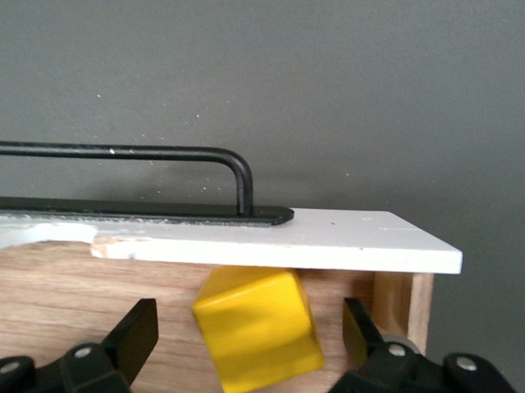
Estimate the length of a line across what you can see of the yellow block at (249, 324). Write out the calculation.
True size ≈ 5.0 cm
Edges: (204, 339), (308, 305)
Size in the image = √((308 − 204)² + (339 − 305)²) = 109 px
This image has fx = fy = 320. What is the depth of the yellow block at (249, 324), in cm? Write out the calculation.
Distance from the camera = focal length × true size / size in the image = 320 × 5.0 / 109 = 14.7 cm
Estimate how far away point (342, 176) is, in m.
0.30
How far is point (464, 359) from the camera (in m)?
0.10
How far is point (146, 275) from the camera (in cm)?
19.0
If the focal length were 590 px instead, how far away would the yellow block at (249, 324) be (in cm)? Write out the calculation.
Distance from the camera = focal length × true size / size in the image = 590 × 5.0 / 109 = 27.1 cm
